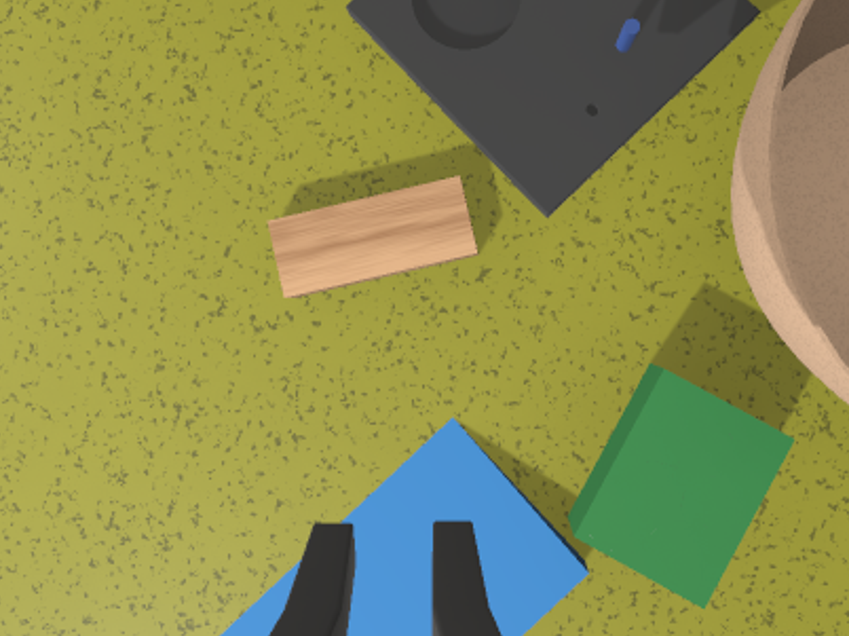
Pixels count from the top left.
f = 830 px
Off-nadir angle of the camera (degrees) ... 5
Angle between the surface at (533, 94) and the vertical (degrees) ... 90
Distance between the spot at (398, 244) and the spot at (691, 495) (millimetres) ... 112
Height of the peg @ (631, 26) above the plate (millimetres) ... 17
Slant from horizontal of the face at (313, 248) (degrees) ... 0
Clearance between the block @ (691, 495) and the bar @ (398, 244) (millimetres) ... 63
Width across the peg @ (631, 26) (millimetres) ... 5
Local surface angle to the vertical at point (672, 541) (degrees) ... 90
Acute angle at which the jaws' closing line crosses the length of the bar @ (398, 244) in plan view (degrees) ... 12
